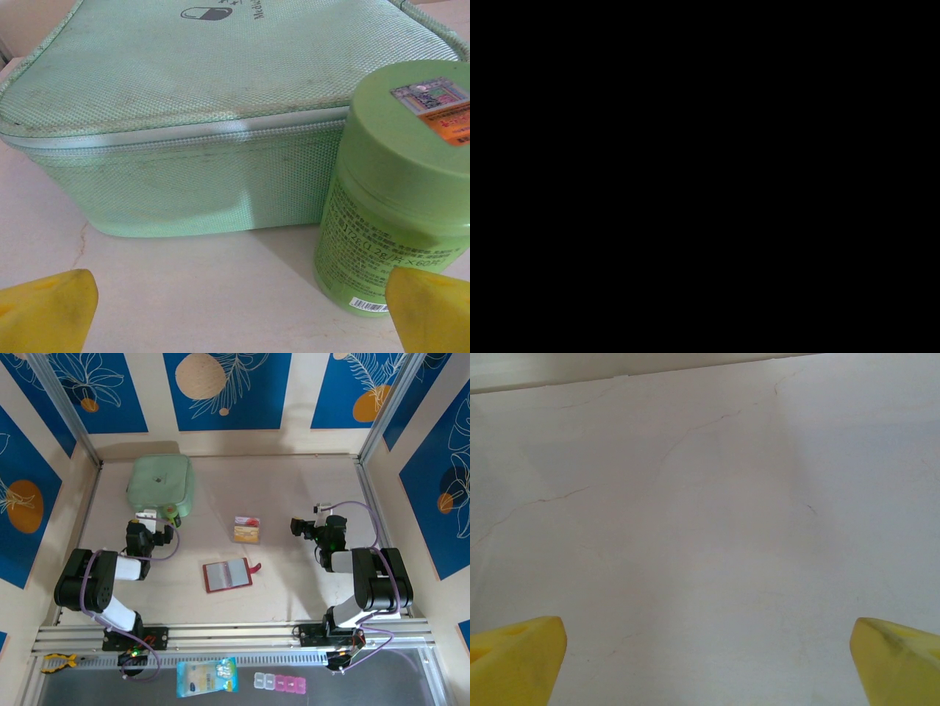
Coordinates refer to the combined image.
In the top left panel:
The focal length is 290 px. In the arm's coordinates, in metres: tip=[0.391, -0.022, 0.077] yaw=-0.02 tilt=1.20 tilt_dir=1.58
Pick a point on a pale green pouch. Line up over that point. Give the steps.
Pale green pouch: at (205, 109)
Spot straight below the gripper: (250, 336)
Gap right in the image ≈ -0.010 m
Gap up in the image ≈ 0.056 m
Image right, in the arm's axes = (cos(yaw), sin(yaw)) = (cos(-0.02), sin(-0.02)) = (1.000, -0.020)
Image up, in the arm's axes = (-sin(yaw), cos(yaw)) = (0.020, 1.000)
Move = gap right × image right + gap up × image up = -0.010 × (1.000, -0.020) + 0.056 × (0.020, 1.000) = (-0.009, 0.056) m
New position = tip + move = (0.391, -0.022) + (-0.009, 0.056) = (0.382, 0.034) m
Length of the move = √((-0.009)² + 0.056²) = 0.057 m
Lined up to begin with (within 0.02 m)? 0.057 ≥ 0.02, so no
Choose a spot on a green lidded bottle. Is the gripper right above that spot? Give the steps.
Green lidded bottle: at (396, 192)
Spot straight below the gripper: (250, 336)
Gap right in the image ≈ 0.043 m
Gap up in the image ≈ 0.009 m
Image right, in the arm's axes = (cos(yaw), sin(yaw)) = (cos(-0.02), sin(-0.02)) = (1.000, -0.020)
Image up, in the arm's axes = (-sin(yaw), cos(yaw)) = (0.020, 1.000)
Move = gap right × image right + gap up × image up = 0.043 × (1.000, -0.020) + 0.009 × (0.020, 1.000) = (0.043, 0.008) m
New position = tip + move = (0.391, -0.022) + (0.043, 0.008) = (0.434, -0.014) m
Length of the move = √(0.043² + 0.008²) = 0.044 m
Lined up (within 0.02 m)? 0.044 ≥ 0.02, so no
